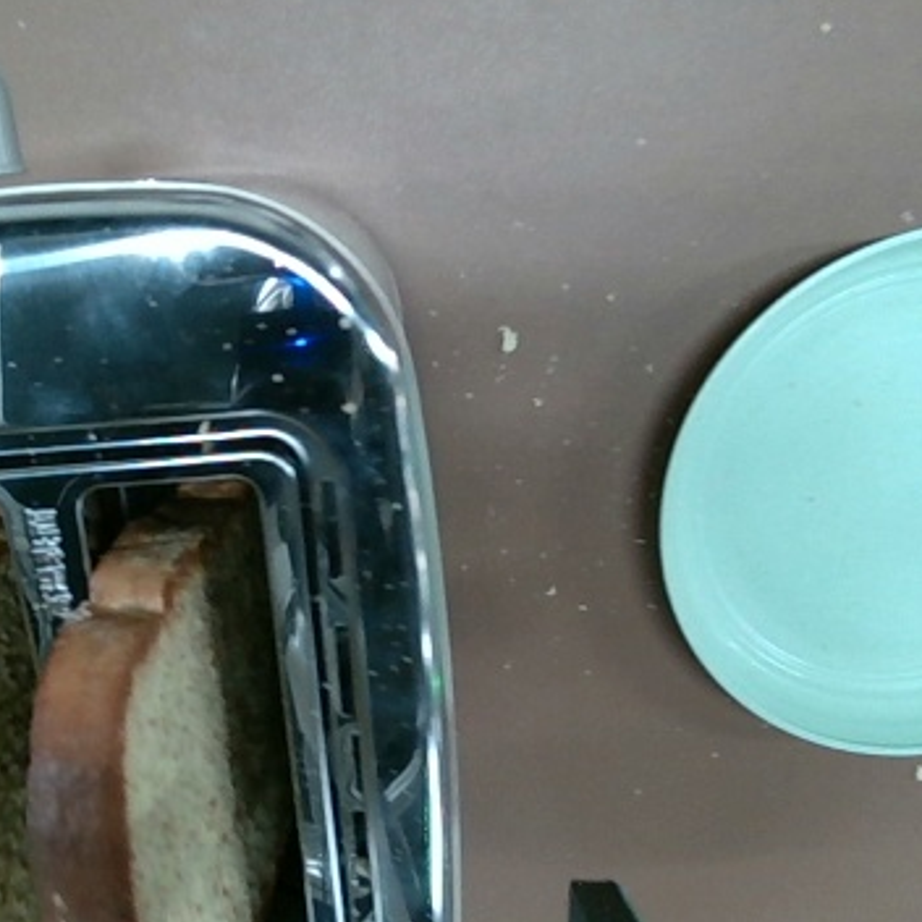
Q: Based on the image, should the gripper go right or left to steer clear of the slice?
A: Right.
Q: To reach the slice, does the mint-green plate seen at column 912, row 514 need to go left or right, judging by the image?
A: Left.
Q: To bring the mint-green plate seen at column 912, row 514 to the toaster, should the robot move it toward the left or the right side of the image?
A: Left.
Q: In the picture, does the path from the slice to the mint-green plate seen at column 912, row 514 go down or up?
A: Up.
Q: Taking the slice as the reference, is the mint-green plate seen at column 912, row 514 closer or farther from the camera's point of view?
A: Farther.
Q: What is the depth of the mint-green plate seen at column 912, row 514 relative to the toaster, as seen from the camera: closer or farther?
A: Farther.
